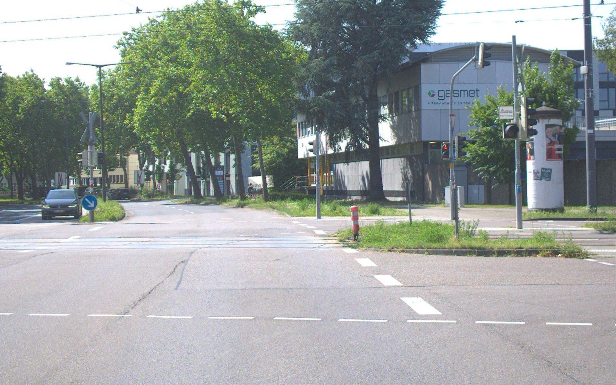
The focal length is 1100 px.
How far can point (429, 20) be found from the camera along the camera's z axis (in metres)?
63.9

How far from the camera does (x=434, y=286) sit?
14966 millimetres

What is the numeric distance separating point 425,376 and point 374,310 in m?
4.10

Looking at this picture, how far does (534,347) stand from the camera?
9652 mm

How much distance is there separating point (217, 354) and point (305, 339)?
1164mm

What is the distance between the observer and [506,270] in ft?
55.9

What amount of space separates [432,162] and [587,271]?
2033 inches

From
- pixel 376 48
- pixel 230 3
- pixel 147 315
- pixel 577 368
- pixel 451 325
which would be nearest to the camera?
pixel 577 368

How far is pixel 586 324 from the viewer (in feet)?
36.8

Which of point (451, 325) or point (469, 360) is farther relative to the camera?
point (451, 325)

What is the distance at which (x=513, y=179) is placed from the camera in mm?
55995

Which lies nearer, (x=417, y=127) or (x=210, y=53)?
(x=210, y=53)

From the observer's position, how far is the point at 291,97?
2832 inches

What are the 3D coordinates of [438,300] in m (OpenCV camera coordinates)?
(1.59, 1.33, 13.22)

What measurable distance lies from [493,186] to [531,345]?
171ft

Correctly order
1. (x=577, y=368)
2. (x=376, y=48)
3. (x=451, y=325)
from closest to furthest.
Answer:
(x=577, y=368), (x=451, y=325), (x=376, y=48)

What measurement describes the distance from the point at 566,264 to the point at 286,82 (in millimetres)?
48400

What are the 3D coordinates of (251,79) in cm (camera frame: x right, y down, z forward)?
(-300, -594, 6023)

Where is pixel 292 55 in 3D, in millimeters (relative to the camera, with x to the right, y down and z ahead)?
(-768, -7495, 62369)

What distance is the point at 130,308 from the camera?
12.8 m

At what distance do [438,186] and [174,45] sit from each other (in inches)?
827

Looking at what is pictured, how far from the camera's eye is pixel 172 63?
74.5 meters

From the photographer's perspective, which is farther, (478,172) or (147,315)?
(478,172)
